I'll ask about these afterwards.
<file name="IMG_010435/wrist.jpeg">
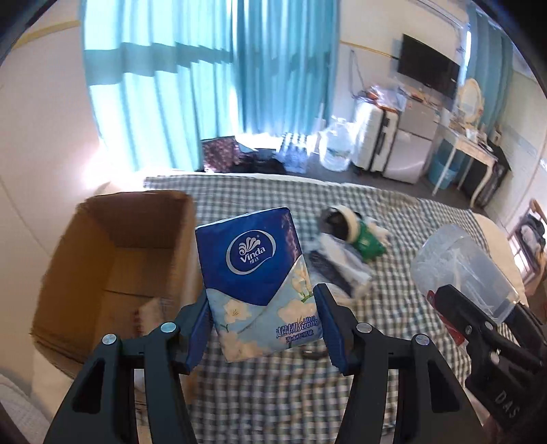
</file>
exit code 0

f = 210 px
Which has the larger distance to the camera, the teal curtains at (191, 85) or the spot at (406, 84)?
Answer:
the spot at (406, 84)
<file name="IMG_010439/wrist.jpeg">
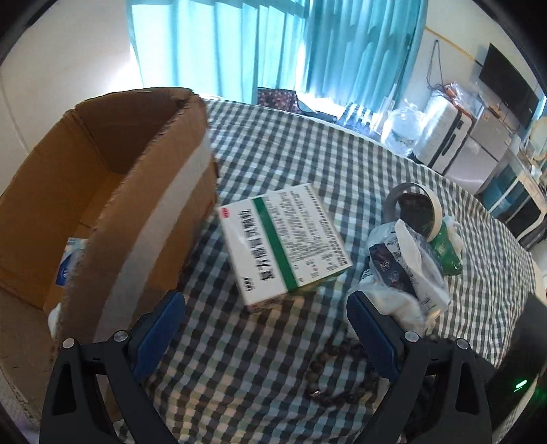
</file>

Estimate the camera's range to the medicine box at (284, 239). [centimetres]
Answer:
roughly 13.8 centimetres
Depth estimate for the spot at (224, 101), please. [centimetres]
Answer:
roughly 34.8 centimetres
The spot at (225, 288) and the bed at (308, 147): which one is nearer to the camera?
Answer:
the spot at (225, 288)
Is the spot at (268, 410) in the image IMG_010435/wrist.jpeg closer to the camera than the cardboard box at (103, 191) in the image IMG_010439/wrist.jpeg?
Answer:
yes
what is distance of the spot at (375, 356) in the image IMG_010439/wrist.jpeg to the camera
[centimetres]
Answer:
roughly 7.1 centimetres
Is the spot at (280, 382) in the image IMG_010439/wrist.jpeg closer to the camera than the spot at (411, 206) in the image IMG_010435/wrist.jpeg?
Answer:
yes
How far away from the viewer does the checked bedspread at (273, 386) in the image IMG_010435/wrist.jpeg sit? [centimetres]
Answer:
roughly 23.9 centimetres
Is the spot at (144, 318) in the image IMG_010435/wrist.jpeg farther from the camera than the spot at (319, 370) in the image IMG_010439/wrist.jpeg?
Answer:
yes
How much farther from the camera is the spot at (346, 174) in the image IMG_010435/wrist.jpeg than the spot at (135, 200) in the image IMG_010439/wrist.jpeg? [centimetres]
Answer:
154.0 centimetres
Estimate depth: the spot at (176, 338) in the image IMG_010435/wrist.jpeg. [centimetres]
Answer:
roughly 7.2 centimetres
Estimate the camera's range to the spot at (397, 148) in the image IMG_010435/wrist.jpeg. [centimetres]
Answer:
roughly 139.8 centimetres
